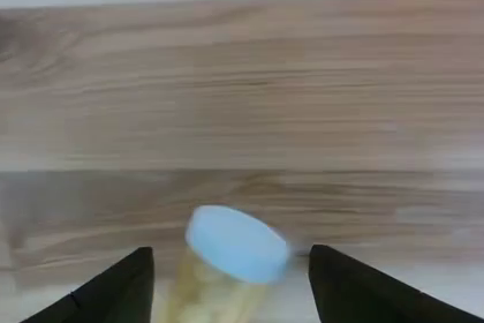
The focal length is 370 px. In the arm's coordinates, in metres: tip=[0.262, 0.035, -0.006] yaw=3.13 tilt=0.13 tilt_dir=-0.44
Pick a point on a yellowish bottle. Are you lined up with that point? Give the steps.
Yellowish bottle: pixel (237, 253)
Spot straight below the gripper: (232, 261)
Gap right in the picture ≈ 0.002 m
Gap up in the picture ≈ 0.002 m
Picture right, in the arm's axes = (cos(yaw), sin(yaw)) = (cos(3.13), sin(3.13)) = (-1.000, 0.012)
Picture up, in the arm's axes = (-sin(yaw), cos(yaw)) = (-0.012, -1.000)
Move = gap right × picture right + gap up × picture up = 0.002 × (-1.000, 0.012) + 0.002 × (-0.012, -1.000) = (-0.002, -0.002) m
Goal = tip + move = (0.262, 0.035) + (-0.002, -0.002) = (0.260, 0.033) m
Length of the move = √((-0.002)² + (-0.002)²) = 0.003 m
Lined up (within 0.02 m)? 0.003 < 0.02, so yes
